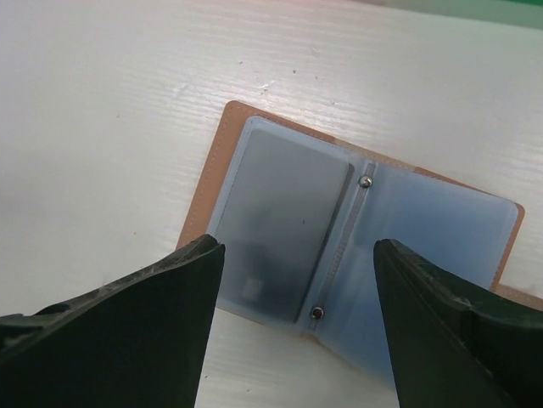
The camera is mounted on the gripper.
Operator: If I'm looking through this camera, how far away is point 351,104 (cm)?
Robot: Its depth is about 18.7 cm.
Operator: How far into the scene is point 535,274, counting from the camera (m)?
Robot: Around 0.178 m.
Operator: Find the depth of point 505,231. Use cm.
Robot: It's about 16.9 cm away.
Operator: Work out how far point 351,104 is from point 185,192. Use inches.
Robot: Roughly 3.9 in.
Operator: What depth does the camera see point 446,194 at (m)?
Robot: It's 0.171 m away.
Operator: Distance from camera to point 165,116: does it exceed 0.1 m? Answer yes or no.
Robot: Yes.
